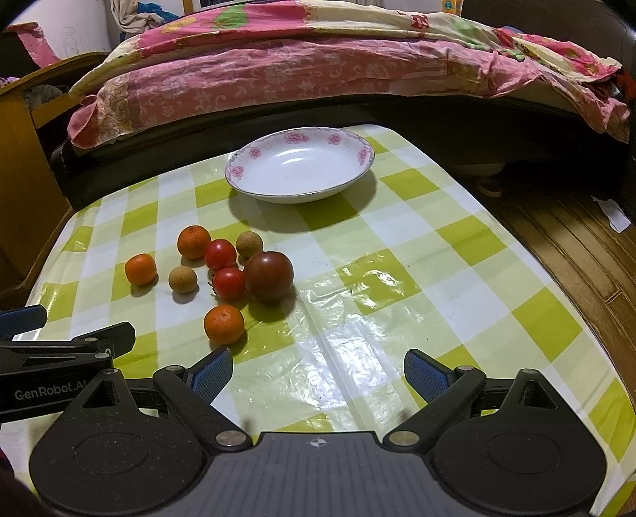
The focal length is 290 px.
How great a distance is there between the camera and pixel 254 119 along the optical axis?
15.70 inches

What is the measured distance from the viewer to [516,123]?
0.502 m

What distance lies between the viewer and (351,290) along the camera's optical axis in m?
0.241

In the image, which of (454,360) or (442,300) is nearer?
(454,360)

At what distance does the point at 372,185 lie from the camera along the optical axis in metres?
0.338

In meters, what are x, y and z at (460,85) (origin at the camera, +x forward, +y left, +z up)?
(0.422, -0.267, 0.370)

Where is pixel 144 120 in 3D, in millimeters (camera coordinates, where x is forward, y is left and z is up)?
(355, 277, 253)

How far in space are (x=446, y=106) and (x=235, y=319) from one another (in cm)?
53.0

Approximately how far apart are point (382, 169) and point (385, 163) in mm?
17

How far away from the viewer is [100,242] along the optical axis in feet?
1.022

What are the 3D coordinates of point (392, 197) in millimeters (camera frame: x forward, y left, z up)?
(319, -83, 94)

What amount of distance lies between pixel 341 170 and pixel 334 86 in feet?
0.592

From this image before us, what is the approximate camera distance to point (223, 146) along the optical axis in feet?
1.354

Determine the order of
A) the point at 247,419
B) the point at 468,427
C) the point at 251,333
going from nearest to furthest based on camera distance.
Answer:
the point at 468,427, the point at 247,419, the point at 251,333

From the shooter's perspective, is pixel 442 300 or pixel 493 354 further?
pixel 442 300

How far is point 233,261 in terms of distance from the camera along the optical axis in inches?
10.26

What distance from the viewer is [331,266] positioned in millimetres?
260

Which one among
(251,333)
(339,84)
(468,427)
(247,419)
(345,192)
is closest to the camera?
(468,427)

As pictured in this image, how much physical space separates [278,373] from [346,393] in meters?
0.049

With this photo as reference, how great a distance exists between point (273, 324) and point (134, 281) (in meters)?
0.150

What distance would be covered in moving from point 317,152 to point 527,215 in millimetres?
717

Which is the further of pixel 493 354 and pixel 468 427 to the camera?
pixel 493 354

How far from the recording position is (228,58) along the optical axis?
0.344 metres
